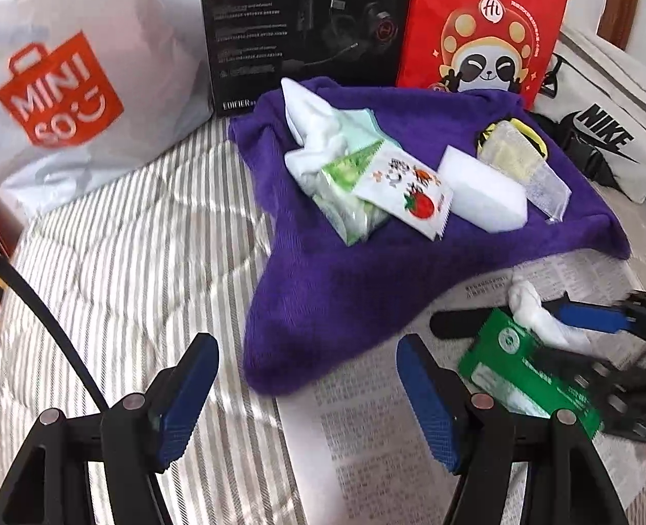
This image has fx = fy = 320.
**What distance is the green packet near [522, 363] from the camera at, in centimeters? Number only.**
17.1

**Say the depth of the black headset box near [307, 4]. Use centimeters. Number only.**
22.7

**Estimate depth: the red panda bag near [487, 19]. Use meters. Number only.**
0.246

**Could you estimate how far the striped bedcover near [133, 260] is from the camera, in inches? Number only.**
8.2

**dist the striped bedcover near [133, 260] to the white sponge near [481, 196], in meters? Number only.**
0.270

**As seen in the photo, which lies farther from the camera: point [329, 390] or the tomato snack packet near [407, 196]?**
tomato snack packet near [407, 196]

